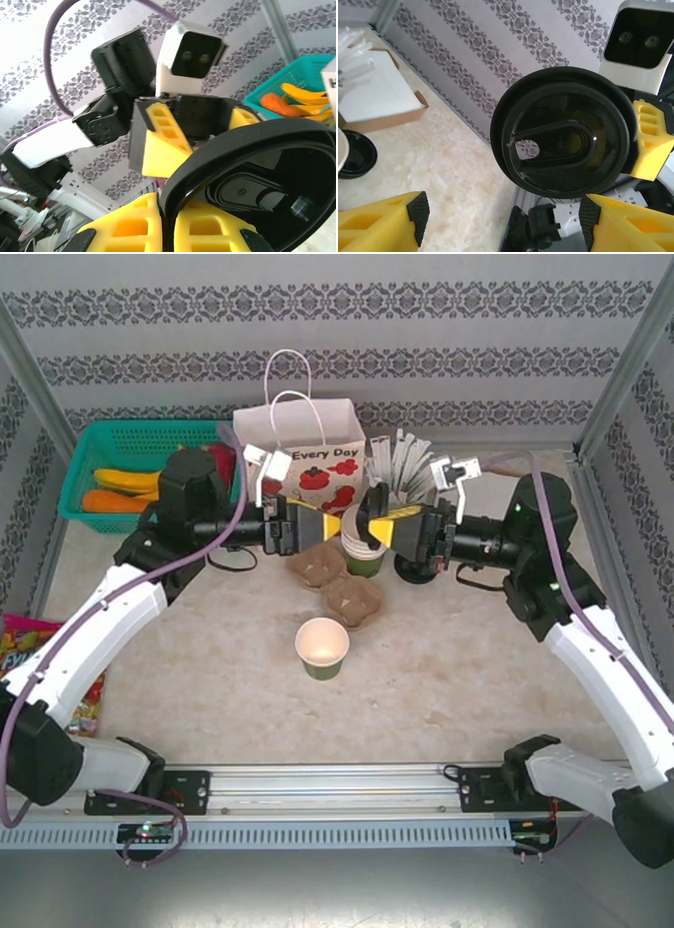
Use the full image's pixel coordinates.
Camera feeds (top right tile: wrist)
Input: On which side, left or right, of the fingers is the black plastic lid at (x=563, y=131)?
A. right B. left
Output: A
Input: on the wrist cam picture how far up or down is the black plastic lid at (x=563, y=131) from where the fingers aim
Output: Up: 1.7 cm
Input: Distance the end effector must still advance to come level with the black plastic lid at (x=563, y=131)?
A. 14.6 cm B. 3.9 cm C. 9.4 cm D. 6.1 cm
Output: B
